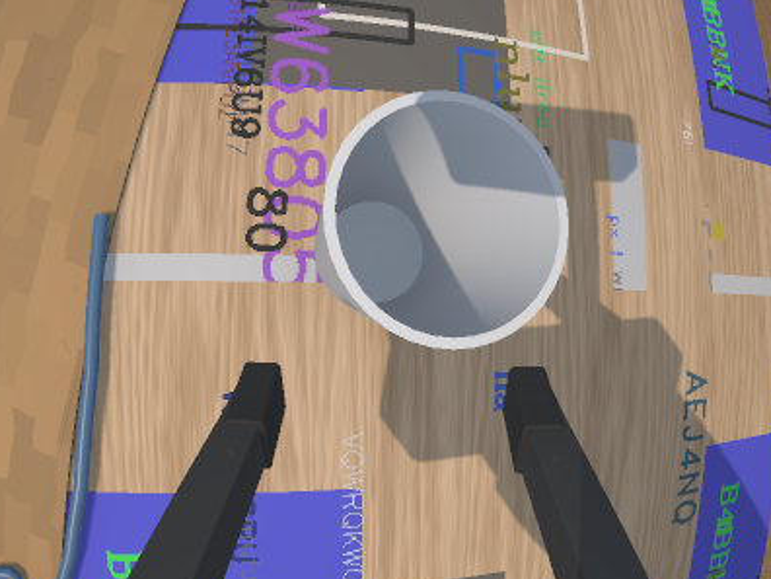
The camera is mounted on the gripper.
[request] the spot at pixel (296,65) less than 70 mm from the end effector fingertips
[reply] no
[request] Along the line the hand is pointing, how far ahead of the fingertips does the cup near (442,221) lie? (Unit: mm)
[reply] 103 mm or so.
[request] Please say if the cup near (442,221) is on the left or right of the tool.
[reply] Right, that's it.
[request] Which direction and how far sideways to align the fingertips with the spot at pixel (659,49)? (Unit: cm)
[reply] Best guess: 15.1 cm to the right.
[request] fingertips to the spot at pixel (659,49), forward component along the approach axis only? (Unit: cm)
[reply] 22.2 cm along the approach axis.
